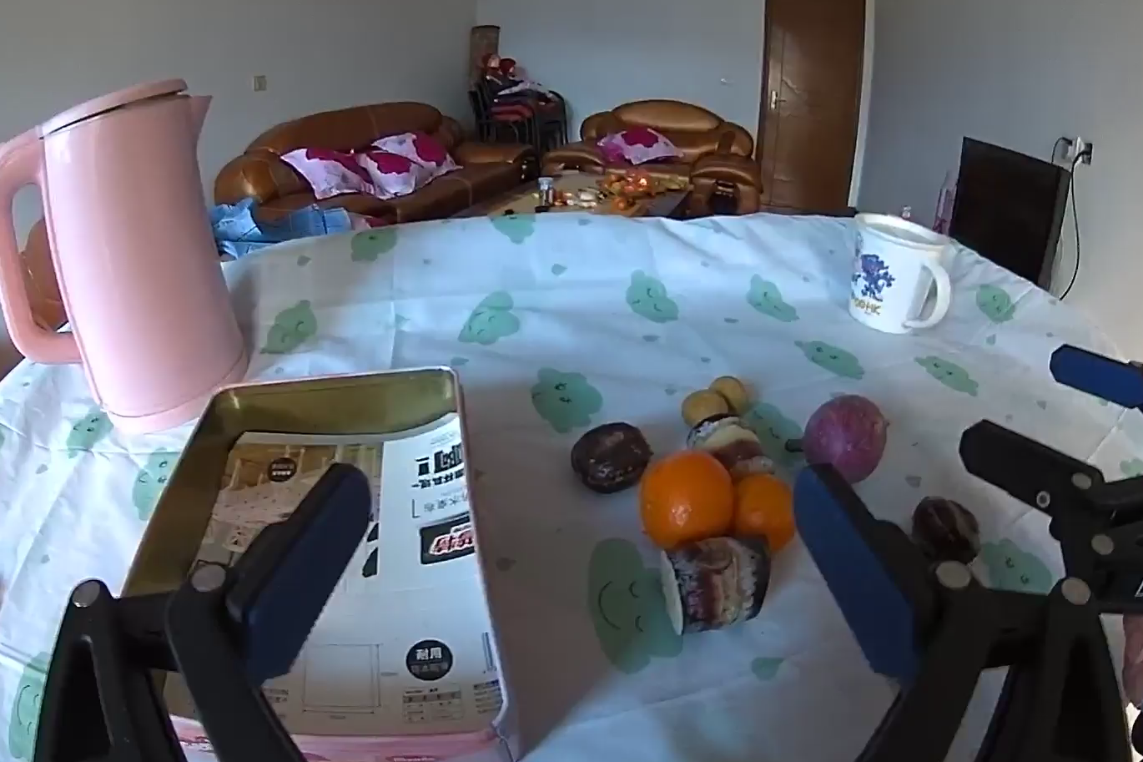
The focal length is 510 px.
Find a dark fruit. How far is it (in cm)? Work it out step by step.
Pixel: (610, 457)
Endpoints: (578, 476), (645, 438)
Span in the image = sqrt((645 - 578)^2 + (476 - 438)^2) = 77 px
Actual span ≈ 3.9 cm
Distance = focal length * actual span / span in the image = 510 * 3.9 / 77 = 25.8 cm
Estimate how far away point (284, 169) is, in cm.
214.5
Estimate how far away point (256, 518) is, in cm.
21.2
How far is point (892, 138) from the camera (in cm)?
313.6
